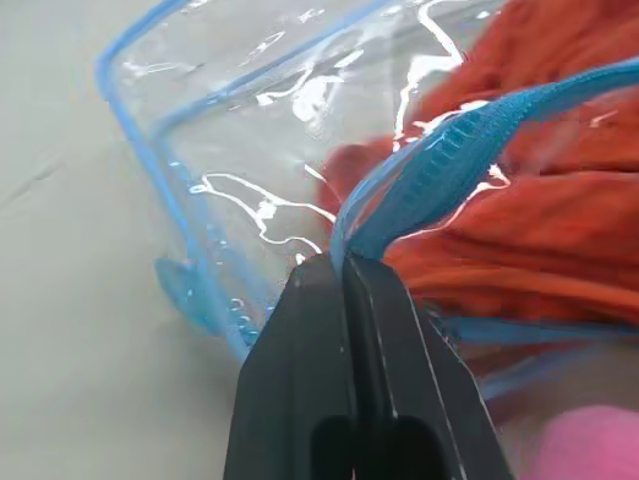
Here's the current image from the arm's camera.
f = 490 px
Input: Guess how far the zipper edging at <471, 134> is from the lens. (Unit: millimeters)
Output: 90 millimetres
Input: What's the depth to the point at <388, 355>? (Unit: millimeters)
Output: 63 millimetres
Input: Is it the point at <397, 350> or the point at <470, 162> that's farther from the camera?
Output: the point at <470, 162>
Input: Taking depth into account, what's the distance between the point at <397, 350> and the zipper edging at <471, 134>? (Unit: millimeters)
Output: 47 millimetres
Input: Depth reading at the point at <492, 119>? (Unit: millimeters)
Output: 89 millimetres
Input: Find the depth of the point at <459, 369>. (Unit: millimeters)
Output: 63 millimetres
